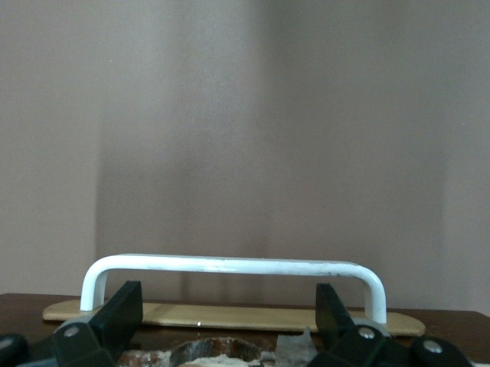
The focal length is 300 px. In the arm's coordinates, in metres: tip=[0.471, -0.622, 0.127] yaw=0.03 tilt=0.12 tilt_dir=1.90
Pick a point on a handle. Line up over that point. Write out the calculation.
Handle: at (230, 265)
Where the gripper would land: (242, 252)
Offset right in the image ≈ 0.001 m
Offset up in the image ≈ 0.017 m (measured in the arm's xy plane; from this camera angle, the point appears below the landing spot)
Image right, in the arm's axes = (cos(yaw), sin(yaw)) = (cos(0.03), sin(0.03)) = (1.000, 0.030)
Image up, in the arm's axes = (-sin(yaw), cos(yaw)) = (-0.030, 1.000)
Move = offset right × image right + offset up × image up = 0.001 × (1.000, 0.030) + 0.017 × (-0.030, 1.000) = (0.000, 0.017) m
New position = tip + move = (0.471, -0.622) + (0.000, 0.017) = (0.471, -0.605) m
Length of the move = √(0.000² + 0.017²) = 0.017 m
Lined up before the move (within 0.02 m)? 0.017 < 0.02, so yes
